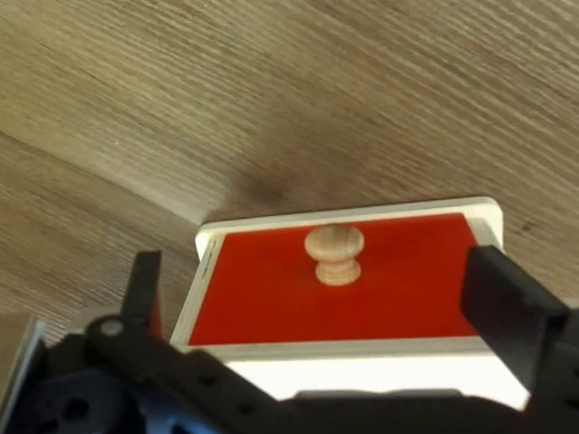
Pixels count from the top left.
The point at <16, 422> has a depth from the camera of 8.9 cm.
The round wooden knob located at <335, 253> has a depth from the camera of 22.2 cm.
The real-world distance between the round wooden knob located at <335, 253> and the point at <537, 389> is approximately 13.1 cm.
